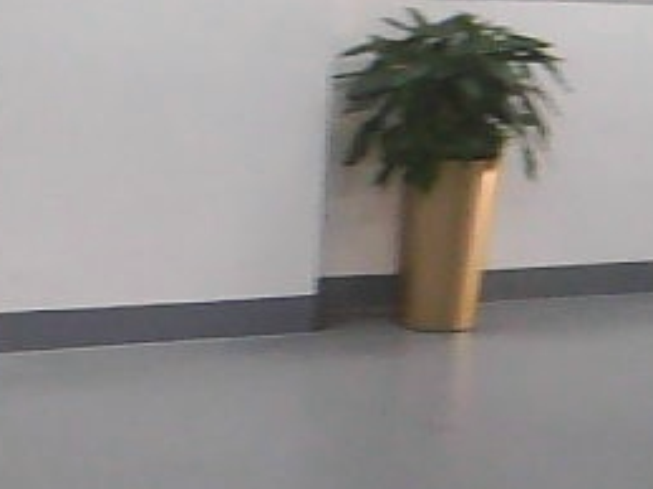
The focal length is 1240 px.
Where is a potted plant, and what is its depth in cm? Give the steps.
Pixel: (444, 92)
Edges: (436, 329), (451, 15)
Size in the image = √((451 − 436)² + (329 − 15)²) = 314 px
Real size ≈ 91.0 cm
Distance = focal length × real size ÷ size in the image = 1240 × 91.0 ÷ 314 = 359.4 cm
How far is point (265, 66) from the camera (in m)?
3.384
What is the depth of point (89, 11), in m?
3.197
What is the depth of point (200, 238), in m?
3.434
